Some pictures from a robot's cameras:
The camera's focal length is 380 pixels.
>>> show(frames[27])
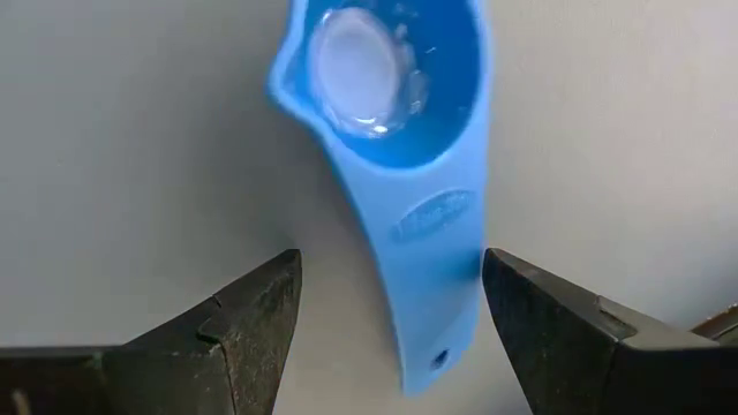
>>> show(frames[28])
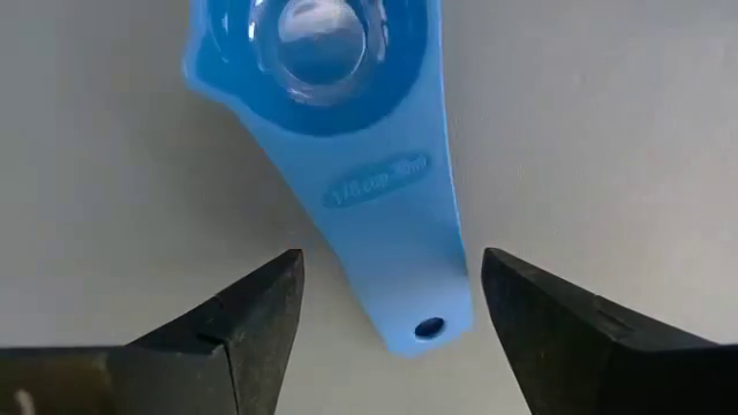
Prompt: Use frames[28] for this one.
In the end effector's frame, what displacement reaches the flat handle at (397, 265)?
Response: 3mm to the left, then 4mm up, then 3mm back

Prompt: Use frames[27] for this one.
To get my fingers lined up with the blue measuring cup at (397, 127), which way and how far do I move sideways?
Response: 3mm to the left

